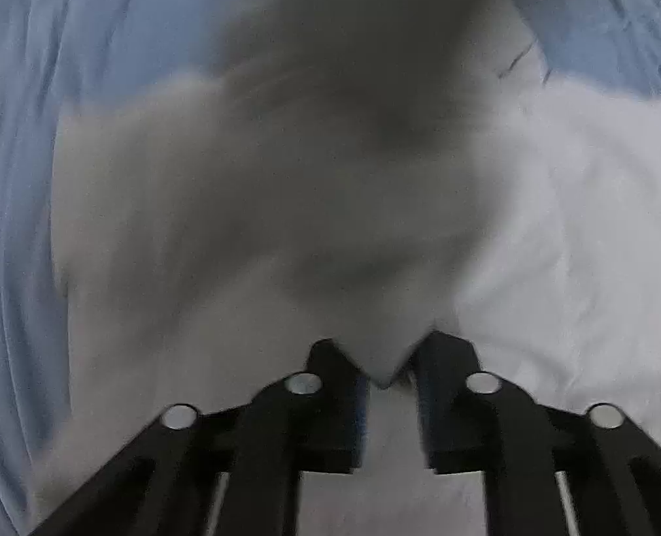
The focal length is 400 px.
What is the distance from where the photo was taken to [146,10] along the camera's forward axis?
1.004 feet

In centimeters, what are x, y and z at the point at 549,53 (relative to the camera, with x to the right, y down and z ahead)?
(21.8, -21.4, 32.4)

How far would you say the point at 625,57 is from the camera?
34.1 cm

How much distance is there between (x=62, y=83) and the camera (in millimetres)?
266

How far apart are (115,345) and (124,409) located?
3.4 cm

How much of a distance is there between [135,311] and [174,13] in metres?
0.28

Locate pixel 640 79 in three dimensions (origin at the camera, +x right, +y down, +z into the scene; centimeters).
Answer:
(35.7, -21.1, 33.0)

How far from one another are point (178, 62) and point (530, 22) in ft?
1.18

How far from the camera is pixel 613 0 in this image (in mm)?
383

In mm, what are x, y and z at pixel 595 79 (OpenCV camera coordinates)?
(271, -190, 318)

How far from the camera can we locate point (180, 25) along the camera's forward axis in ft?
0.99

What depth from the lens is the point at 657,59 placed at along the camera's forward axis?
1.132ft

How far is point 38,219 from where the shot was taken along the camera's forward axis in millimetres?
226

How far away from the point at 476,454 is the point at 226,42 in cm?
33.7

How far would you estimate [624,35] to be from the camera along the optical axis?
14.00 inches

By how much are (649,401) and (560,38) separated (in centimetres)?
37.4

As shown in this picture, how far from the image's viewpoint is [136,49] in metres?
0.29
